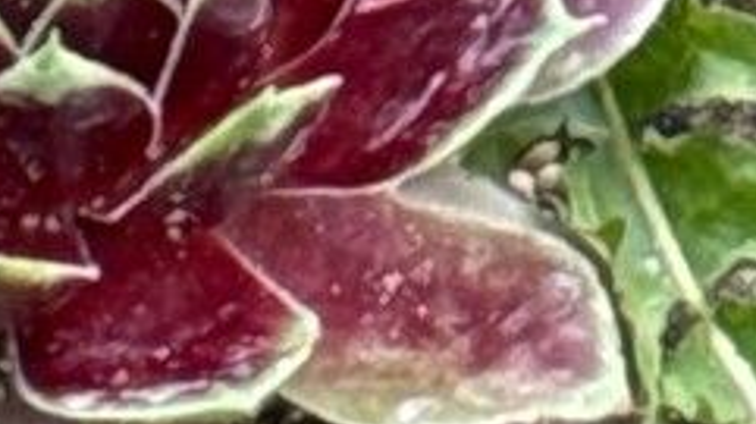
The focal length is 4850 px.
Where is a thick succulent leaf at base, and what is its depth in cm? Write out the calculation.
Pixel: (437, 309)
Edge pixels: (227, 233), (625, 375)
Size in pixels = sqrt((625 - 227)^2 + (375 - 233)^2) = 423 px
True size: about 4.2 cm
Distance from the camera = focal length * true size / size in pixels = 4850 * 4.2 / 423 = 48.2 cm
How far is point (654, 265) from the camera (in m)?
0.51
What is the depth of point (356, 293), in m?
0.48
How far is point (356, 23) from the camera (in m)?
0.49
